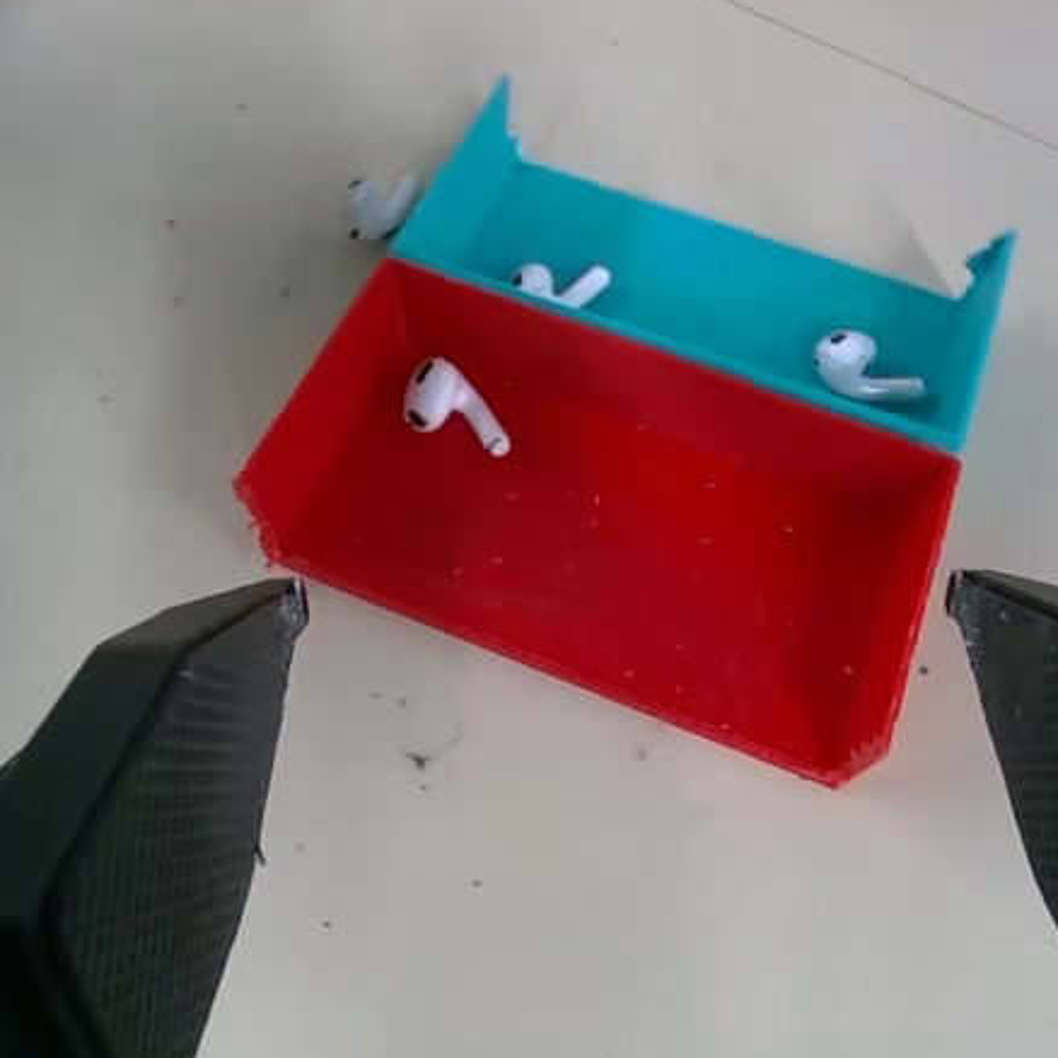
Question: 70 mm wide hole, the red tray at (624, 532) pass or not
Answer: nope

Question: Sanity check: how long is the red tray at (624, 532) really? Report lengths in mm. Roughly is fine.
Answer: The actual length of the red tray at (624, 532) is close to 160 mm.

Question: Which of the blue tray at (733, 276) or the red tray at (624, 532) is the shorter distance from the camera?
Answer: Of the blue tray at (733, 276) and the red tray at (624, 532), nearest the camera position is the red tray.

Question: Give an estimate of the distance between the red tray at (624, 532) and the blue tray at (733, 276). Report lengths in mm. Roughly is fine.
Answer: The red tray at (624, 532) and the blue tray at (733, 276) sit about 97 mm from each other.

